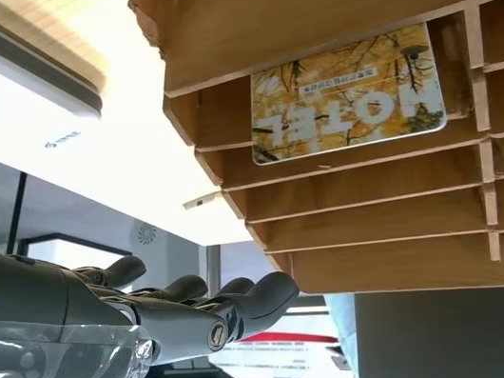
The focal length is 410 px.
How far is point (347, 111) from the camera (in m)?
0.120
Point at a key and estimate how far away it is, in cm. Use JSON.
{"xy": [348, 93], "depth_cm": 12.2}
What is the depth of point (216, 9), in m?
0.158
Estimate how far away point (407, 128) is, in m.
0.110
